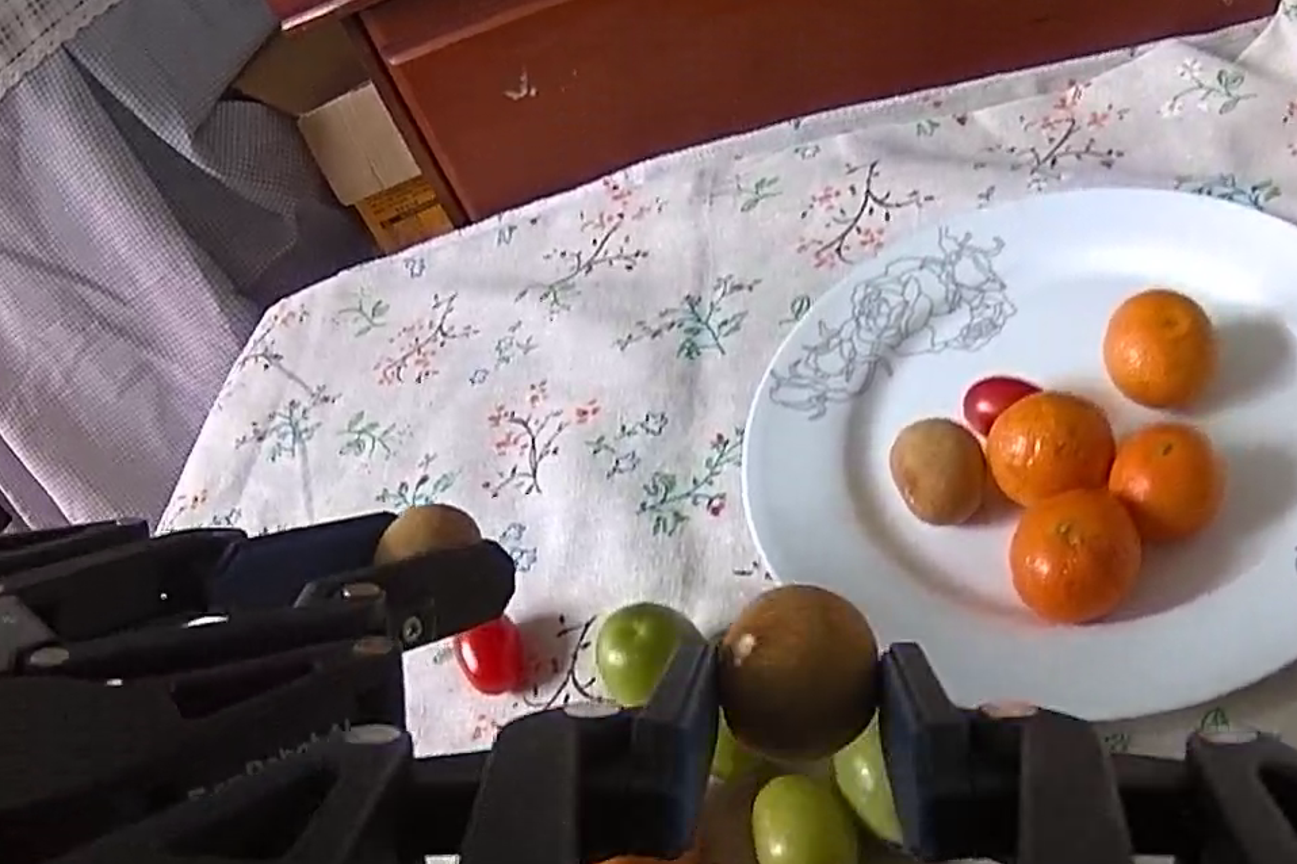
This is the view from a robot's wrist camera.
- Would the brownish-green fruit at (x=802, y=657) need a longer hook than the brown fruit at (x=937, y=462) to pull it in to the camera?
- no
- If the gripper drifted off the cherry tomato at (x=493, y=657) and ended up over the brown fruit at (x=937, y=462), which way did it drift, left or right?
- right
- If the arm must grab whichever item is horizontally nearer the right edge of the image, which does it take, the cherry tomato at (x=493, y=657) or the brown fruit at (x=937, y=462)?
- the brown fruit
